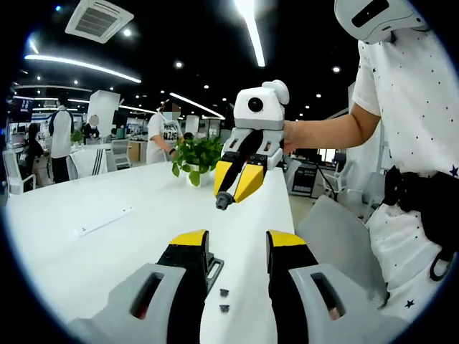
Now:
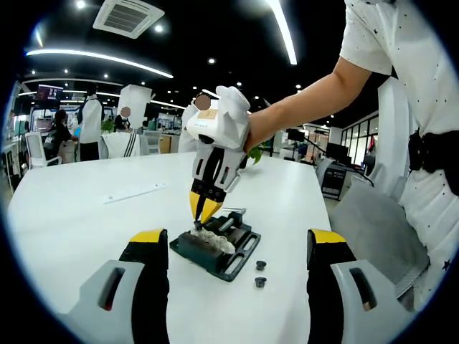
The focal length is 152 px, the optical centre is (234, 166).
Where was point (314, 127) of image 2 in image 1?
hidden
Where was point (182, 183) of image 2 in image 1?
[149, 204]
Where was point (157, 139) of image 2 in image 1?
[126, 147]
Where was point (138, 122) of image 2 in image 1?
[107, 130]
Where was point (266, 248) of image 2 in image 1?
[229, 274]
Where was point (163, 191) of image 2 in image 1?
[131, 217]
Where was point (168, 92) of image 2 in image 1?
[137, 96]
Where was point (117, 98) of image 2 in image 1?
[87, 104]
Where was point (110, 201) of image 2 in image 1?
[83, 234]
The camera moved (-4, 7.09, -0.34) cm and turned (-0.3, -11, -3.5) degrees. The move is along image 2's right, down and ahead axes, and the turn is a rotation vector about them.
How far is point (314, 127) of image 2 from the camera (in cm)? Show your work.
Match in image 1: hidden, so can't triangulate
Depth ≈ 550.9 cm
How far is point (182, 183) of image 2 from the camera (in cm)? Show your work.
Match in image 1: (149, 204)
Lens distortion: too large to triangulate
Depth ≈ 60.4 cm
